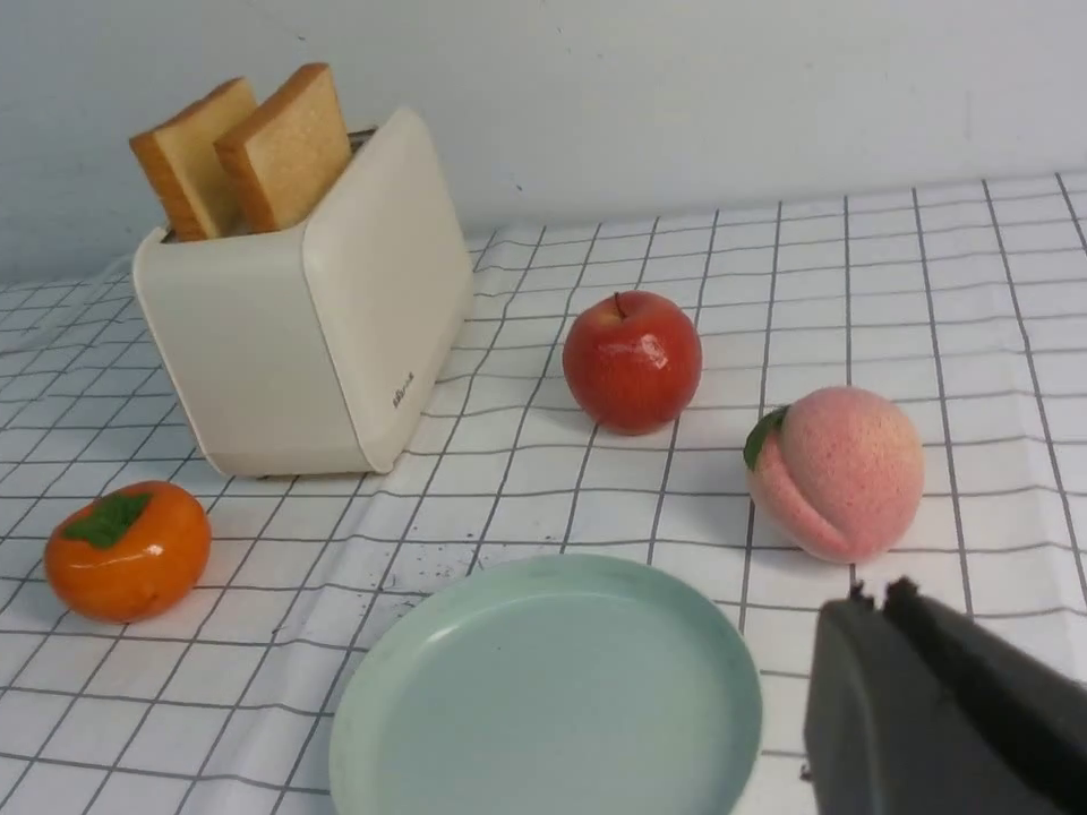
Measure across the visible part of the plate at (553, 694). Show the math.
Physical span ~ 18.2 cm
Edges: (349, 684), (758, 684)
Span in pixels = 758 - 349 = 409 px
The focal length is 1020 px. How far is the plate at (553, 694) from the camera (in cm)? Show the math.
Distance from the camera = focal length * physical span / span in pixels = 1020 * 18.2 / 409 = 45.4 cm
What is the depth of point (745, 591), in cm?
48.7
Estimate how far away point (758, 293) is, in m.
0.700
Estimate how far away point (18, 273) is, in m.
1.080
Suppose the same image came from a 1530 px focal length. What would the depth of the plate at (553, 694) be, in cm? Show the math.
Distance from the camera = focal length * physical span / span in pixels = 1530 * 18.2 / 409 = 68.1 cm
